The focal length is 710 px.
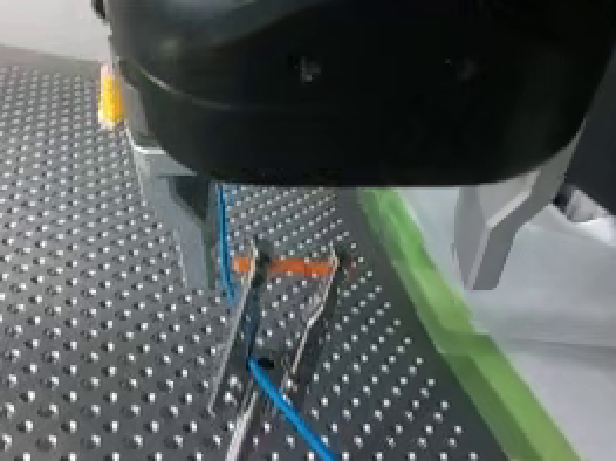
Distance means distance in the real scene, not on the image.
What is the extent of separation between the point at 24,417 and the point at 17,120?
352 mm

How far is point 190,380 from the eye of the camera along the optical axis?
1.290 feet

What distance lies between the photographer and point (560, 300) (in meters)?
0.612

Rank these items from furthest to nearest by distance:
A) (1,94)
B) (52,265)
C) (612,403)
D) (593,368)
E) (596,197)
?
(596,197), (1,94), (593,368), (612,403), (52,265)

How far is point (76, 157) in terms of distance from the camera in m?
0.585

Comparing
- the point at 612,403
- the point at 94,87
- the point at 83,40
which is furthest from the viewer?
the point at 83,40

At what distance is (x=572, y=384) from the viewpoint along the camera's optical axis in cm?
49.9

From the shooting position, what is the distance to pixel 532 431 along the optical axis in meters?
0.440

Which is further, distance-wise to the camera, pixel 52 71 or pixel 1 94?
pixel 52 71

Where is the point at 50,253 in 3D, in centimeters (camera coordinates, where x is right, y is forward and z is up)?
(-16.8, 46.0, -1.5)

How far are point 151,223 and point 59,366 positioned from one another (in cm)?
17.1

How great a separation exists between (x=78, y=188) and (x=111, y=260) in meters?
0.099

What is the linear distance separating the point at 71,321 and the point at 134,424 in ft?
0.288

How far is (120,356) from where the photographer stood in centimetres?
39.4

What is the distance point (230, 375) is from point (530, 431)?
28.0 centimetres

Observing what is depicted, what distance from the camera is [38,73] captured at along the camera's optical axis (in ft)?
2.355

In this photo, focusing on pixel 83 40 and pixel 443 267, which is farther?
pixel 83 40

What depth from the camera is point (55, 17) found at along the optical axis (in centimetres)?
117.1

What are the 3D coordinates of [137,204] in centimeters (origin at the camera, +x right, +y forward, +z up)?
(-13.3, 54.8, 2.0)

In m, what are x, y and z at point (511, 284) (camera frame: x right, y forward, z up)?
(0.174, 0.614, -0.046)

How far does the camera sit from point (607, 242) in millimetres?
804

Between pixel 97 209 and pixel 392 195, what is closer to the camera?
pixel 97 209

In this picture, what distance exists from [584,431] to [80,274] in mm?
335
